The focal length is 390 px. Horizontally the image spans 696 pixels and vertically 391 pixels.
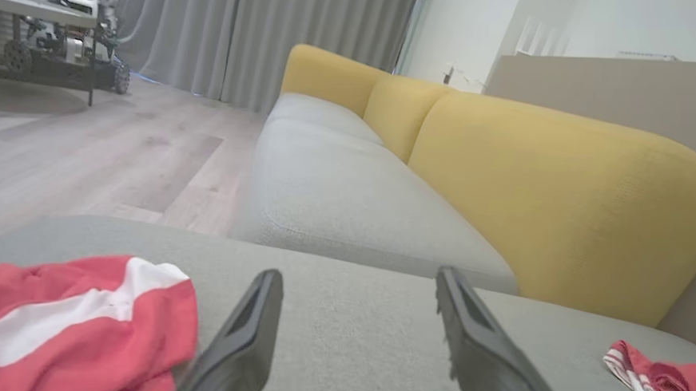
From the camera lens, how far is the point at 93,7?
7.817ft

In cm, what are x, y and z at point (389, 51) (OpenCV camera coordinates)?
(38.0, -128.4, 368.9)

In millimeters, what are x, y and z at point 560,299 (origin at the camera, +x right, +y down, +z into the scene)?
(420, 205, 739)

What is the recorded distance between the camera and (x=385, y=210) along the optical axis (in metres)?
0.784

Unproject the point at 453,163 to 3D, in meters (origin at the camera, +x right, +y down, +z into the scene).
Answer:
(0.350, -0.105, 1.307)

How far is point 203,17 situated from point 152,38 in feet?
1.538

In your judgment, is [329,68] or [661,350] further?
[329,68]

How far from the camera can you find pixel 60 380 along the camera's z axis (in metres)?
0.179

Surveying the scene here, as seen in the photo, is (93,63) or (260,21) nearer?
(93,63)

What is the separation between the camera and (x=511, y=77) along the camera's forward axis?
174.8 centimetres

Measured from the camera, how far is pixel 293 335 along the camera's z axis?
0.319 m

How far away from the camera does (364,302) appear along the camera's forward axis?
15.94 inches

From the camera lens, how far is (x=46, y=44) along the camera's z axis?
240.8cm

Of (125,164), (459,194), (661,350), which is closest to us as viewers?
(661,350)

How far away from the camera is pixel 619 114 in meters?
1.104

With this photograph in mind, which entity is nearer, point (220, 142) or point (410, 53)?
point (220, 142)

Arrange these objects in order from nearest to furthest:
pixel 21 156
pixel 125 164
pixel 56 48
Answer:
1. pixel 21 156
2. pixel 125 164
3. pixel 56 48

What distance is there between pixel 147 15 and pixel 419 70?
2.275m

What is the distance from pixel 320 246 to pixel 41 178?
1119 millimetres

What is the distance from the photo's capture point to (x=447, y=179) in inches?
51.79

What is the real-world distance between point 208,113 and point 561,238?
2.694 metres

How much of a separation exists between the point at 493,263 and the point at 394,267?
0.762ft

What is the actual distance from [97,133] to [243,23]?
2.061 meters
